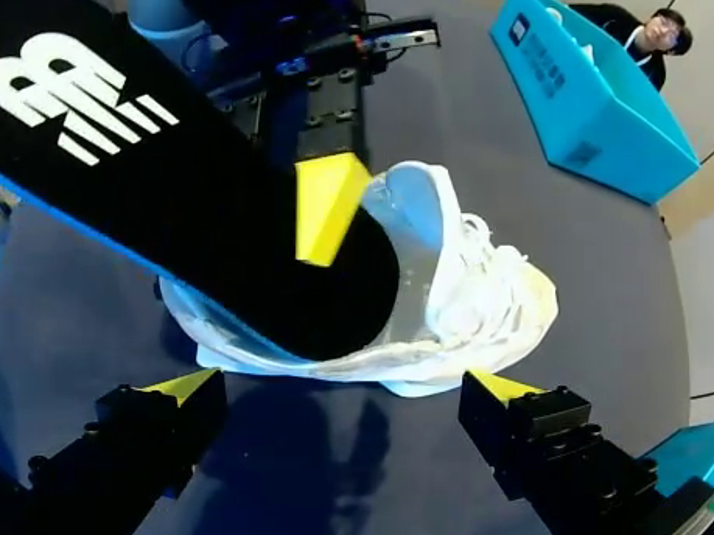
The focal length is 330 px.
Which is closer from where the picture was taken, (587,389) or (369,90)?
(587,389)

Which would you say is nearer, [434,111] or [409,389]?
[409,389]

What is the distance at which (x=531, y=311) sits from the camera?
21.0 centimetres

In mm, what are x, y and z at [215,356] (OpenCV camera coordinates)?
(-98, 63, 207)

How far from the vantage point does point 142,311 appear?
22.1cm

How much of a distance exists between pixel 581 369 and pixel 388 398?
21.8 centimetres

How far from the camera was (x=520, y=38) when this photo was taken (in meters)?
0.402

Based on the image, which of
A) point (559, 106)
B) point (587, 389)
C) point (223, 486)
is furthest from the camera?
point (559, 106)

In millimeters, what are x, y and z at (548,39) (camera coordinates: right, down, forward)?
(288, -330, 334)

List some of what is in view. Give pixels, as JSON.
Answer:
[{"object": "shoe", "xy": [456, 283]}]

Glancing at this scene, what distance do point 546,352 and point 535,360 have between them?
0.017 metres

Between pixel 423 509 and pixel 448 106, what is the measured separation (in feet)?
1.422

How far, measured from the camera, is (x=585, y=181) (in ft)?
1.255

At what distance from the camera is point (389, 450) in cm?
22.3

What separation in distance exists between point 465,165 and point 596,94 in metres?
0.199

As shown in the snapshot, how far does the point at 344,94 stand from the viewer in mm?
115

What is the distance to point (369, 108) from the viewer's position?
0.339 m

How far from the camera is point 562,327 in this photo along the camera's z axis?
0.290 m
